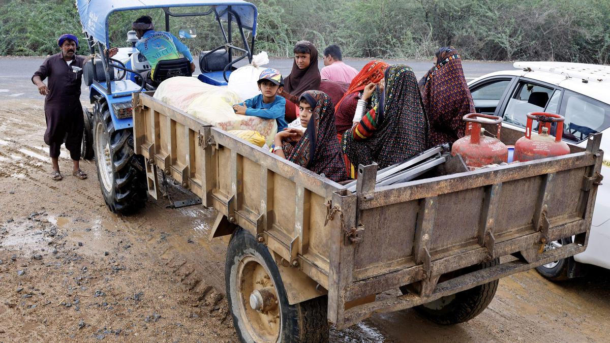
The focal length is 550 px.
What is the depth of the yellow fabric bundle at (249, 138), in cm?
410.2
